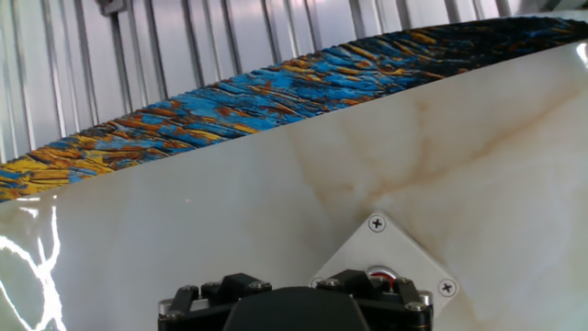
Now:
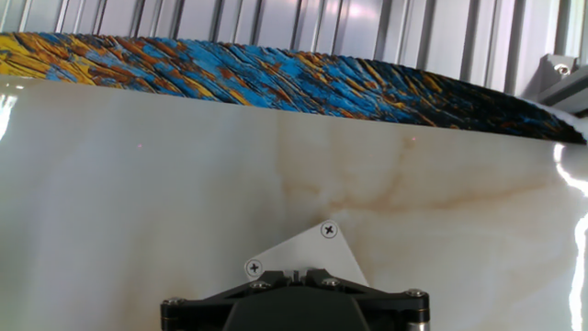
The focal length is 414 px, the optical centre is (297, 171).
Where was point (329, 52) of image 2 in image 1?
[312, 51]
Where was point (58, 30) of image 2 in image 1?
[63, 135]
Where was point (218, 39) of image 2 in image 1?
[205, 83]
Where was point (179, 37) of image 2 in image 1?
[170, 95]
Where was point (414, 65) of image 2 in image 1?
[399, 27]
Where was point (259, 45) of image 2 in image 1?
[244, 72]
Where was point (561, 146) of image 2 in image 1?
[584, 44]
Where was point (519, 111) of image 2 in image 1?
[522, 28]
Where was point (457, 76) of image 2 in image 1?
[446, 19]
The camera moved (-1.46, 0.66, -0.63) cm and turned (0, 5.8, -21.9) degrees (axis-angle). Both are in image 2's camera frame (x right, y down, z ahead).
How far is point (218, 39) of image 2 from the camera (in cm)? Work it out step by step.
Same point in image 1: (205, 83)
Lens distortion: small
Corrected for the turn = (205, 83) rotated by (0, -5.8, 21.9) degrees = (202, 44)
Disparity in x = 202 − 218 = -16 px
Pixels from centre = 202 − 297 = -95 px
Depth = (focal length × move right − pixels from centre × move ahead) / disparity = (414 × (-1.46) − (-95) × (-0.63)) / (-16) = (-604.44 − 59.85) / (-16) = -664.29 / (-16) = 41.5 cm
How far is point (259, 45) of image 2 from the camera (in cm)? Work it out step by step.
Same point in image 1: (244, 72)
Lens distortion: small
Corrected for the turn = (244, 72) rotated by (0, -5.8, 21.9) degrees = (243, 50)
Disparity in x = 243 − 259 = -16 px
Pixels from centre = 243 − 297 = -54 px
Depth = (focal length × move right − pixels from centre × move ahead) / disparity = (414 × (-1.46) − (-54) × (-0.63)) / (-16) = (-604.44 − 34.02) / (-16) = -638.46 / (-16) = 39.9 cm
